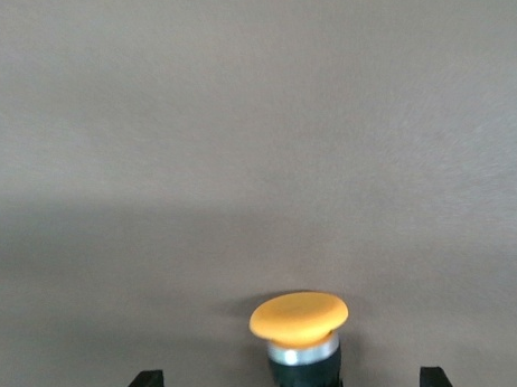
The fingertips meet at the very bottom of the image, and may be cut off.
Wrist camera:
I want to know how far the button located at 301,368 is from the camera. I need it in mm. 165 millimetres
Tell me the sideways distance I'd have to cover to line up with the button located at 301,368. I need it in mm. 3 millimetres right
